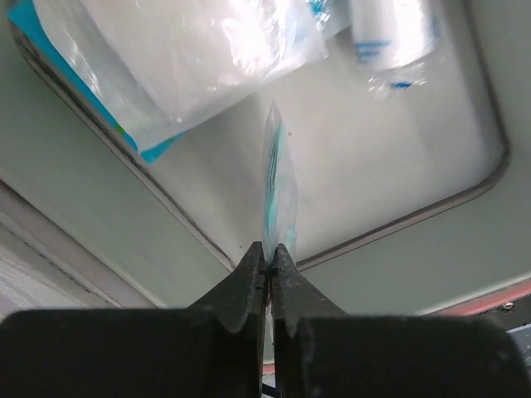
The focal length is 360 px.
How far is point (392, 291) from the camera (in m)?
0.222
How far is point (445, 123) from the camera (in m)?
0.210
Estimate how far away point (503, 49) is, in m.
0.161
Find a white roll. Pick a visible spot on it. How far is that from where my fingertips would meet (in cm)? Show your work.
Where the fingertips would meet: at (268, 247), depth ~ 14.9 cm
White roll: at (392, 22), depth ~ 14.6 cm
Forward = object depth - fingertip depth = 14.6 - 14.9 = -0.3 cm
Right of the fingertips ~ 5.1 cm
Down from the fingertips ~ -9.3 cm
Distance = sqrt(forward**2 + right**2 + down**2) = sqrt((-0.3)**2 + 5.1**2 + (-9.3)**2) = 10.6 cm
